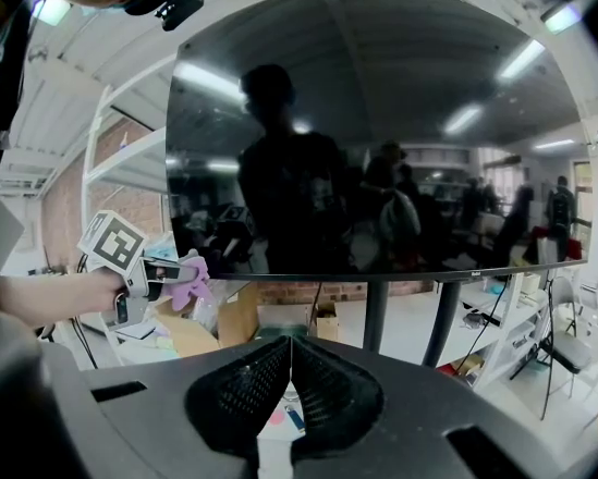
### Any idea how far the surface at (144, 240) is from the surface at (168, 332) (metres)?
0.610 m.

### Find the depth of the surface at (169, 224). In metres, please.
0.977 m.

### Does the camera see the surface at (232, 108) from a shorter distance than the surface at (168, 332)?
Yep.

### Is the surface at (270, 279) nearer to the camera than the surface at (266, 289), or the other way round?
The surface at (270, 279).

